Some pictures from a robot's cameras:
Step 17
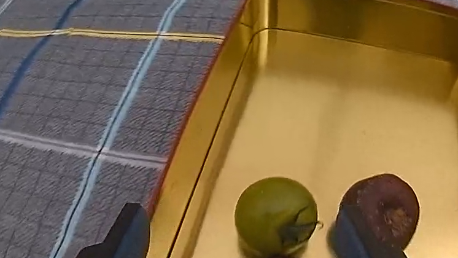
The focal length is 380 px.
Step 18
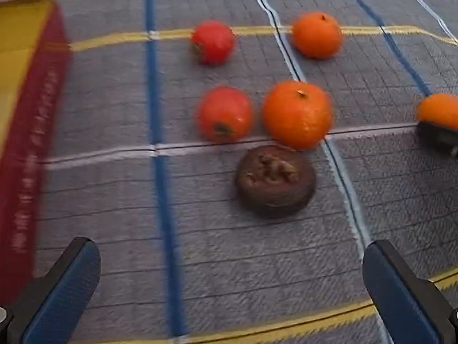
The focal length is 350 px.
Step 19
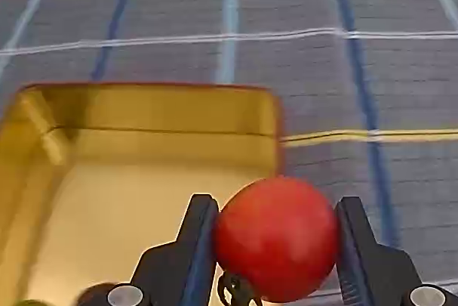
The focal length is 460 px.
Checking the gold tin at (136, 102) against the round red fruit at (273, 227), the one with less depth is the round red fruit.
